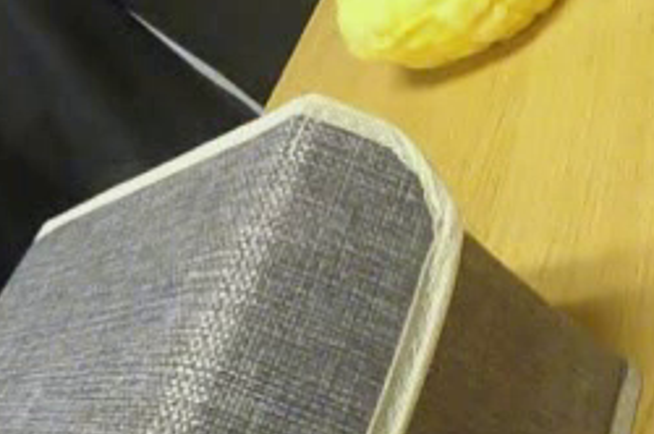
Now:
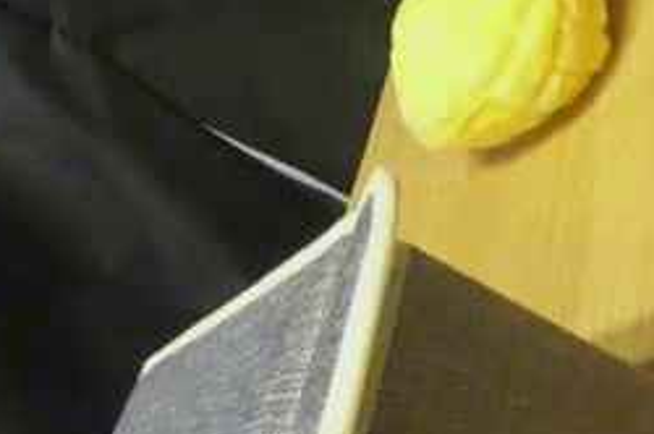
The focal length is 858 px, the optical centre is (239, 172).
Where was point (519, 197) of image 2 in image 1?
[441, 120]
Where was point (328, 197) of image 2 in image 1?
[234, 97]
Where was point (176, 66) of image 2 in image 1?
out of view
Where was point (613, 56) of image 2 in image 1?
out of view
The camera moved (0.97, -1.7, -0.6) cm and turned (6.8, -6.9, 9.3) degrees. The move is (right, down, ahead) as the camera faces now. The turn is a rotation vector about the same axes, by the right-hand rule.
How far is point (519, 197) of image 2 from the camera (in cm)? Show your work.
Same point in image 1: (441, 120)
Lens distortion: too large to triangulate
Estimated depth ≈ 50.4 cm
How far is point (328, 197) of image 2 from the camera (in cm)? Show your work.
Same point in image 1: (234, 97)
Lens distortion: too large to triangulate
Estimated depth ≈ 117.4 cm
